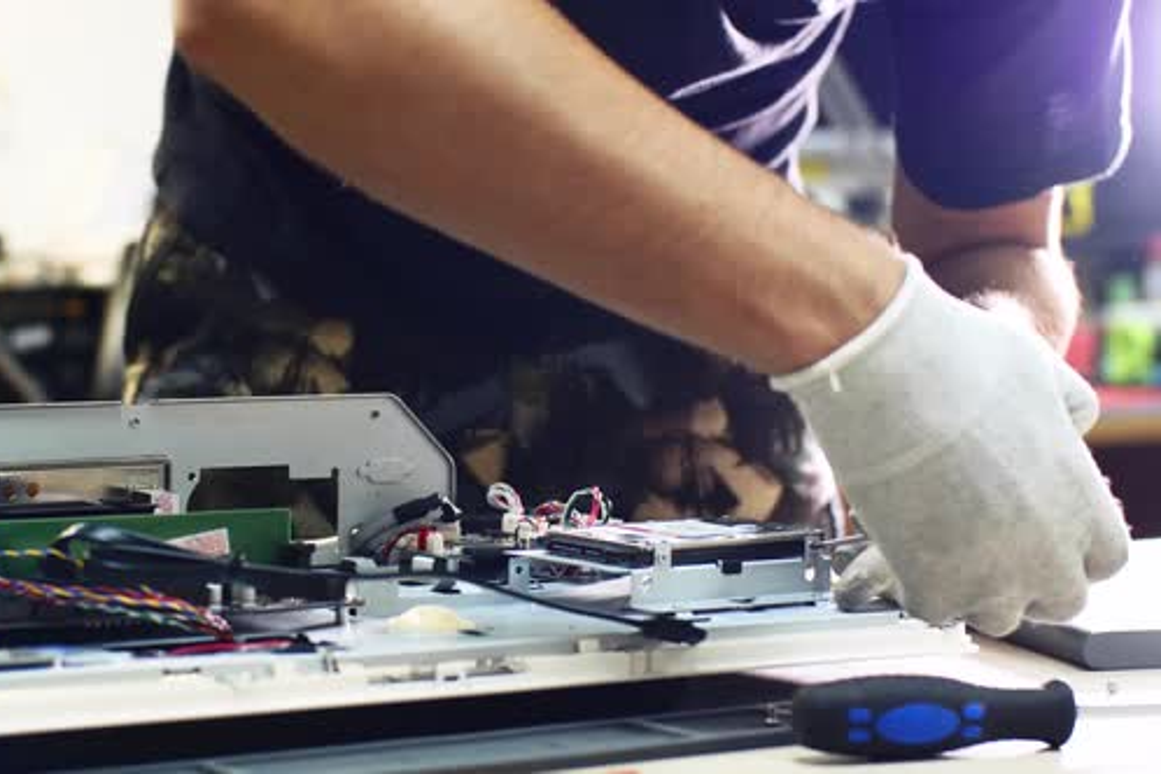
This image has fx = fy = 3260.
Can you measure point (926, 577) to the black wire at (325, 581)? Close to 0.26 m.
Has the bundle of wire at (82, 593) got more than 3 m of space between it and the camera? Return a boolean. False
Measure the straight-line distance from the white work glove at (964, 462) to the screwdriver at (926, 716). About 0.14 m.
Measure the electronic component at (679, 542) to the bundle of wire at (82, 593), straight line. Somewhere around 0.27 m.
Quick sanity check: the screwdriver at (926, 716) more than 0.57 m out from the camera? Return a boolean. True
